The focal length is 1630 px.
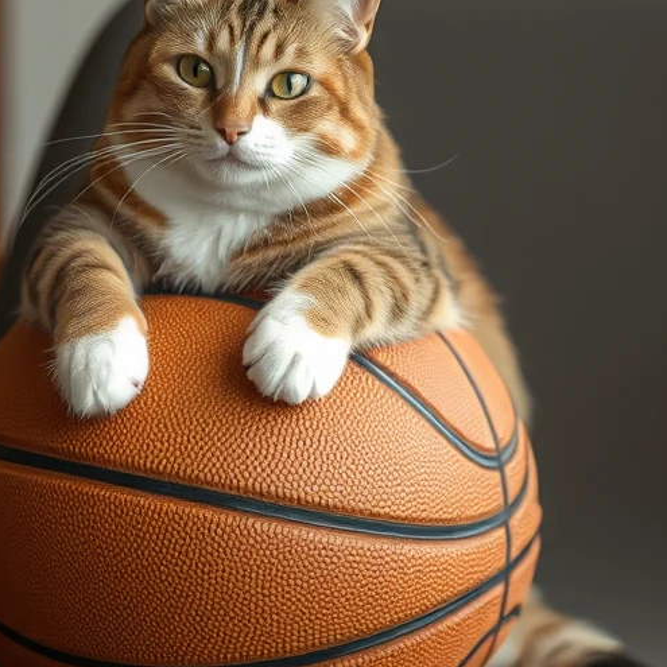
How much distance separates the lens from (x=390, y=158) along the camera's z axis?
3.51ft

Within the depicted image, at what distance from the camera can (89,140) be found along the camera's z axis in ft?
4.34

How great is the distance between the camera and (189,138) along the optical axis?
95cm

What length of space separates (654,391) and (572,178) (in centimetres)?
19

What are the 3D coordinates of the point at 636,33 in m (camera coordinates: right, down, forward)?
(0.26, -0.26, 1.40)

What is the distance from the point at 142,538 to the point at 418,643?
0.57 feet

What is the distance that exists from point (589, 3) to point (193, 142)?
0.57m

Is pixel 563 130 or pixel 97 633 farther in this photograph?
pixel 563 130

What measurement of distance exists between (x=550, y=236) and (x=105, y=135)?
0.51 m

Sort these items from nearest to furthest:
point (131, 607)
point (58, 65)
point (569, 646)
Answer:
point (131, 607) → point (569, 646) → point (58, 65)

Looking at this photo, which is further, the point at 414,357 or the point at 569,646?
the point at 569,646

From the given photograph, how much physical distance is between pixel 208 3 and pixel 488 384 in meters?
0.29

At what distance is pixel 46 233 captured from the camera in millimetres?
1046

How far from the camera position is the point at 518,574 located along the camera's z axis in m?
1.02

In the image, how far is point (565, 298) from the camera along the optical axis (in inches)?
55.1

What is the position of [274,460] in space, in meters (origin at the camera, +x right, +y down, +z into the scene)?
(-0.03, 0.07, 0.90)

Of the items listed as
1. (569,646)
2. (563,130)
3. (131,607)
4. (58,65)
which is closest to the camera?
(131,607)

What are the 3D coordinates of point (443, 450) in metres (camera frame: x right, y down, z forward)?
(0.06, 0.07, 0.95)

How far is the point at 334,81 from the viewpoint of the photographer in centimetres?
99

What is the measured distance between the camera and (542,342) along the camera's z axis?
1404 mm

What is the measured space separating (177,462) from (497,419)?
0.22 m

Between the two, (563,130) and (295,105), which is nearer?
(295,105)

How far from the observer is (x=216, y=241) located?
1003 millimetres
